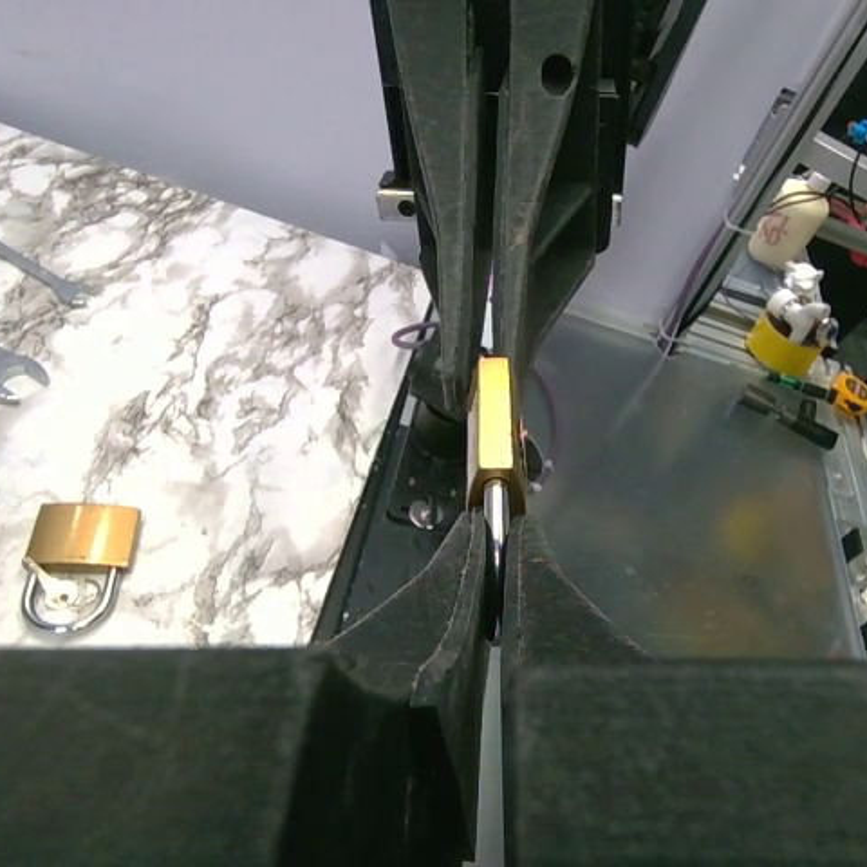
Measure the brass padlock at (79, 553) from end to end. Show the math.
Real span ≈ 9.4 cm
Edges: (63, 633), (89, 504)
Span in pixels = sqrt((89 - 63)^2 + (633 - 504)^2) = 132 px
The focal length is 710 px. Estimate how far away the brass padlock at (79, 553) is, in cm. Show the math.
Depth = focal length * real span / span in pixels = 710 * 9.4 / 132 = 50.6 cm
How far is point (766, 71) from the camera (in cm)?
68.7
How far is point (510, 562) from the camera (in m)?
0.112
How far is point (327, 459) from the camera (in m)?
0.642
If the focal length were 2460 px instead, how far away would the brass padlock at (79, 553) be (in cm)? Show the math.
Depth = focal length * real span / span in pixels = 2460 * 9.4 / 132 = 175.2 cm
